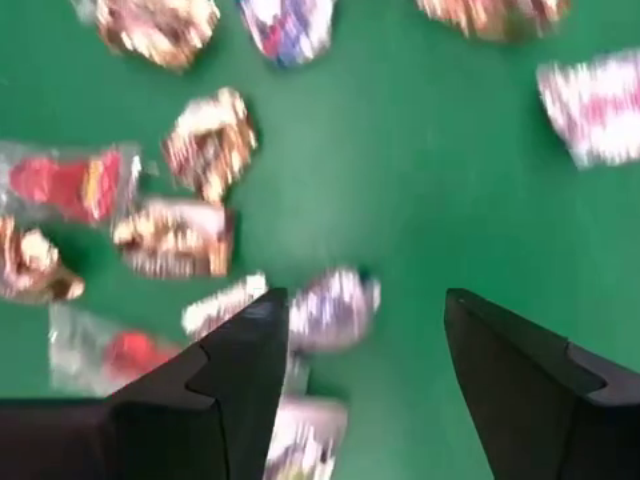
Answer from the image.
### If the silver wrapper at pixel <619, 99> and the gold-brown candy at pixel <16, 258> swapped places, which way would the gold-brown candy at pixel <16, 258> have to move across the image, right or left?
right

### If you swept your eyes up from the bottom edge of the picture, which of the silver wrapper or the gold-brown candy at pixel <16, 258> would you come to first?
the gold-brown candy

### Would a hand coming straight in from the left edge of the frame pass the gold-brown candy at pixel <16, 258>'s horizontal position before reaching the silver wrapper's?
yes

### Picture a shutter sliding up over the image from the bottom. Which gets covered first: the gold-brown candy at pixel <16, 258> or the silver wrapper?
the gold-brown candy

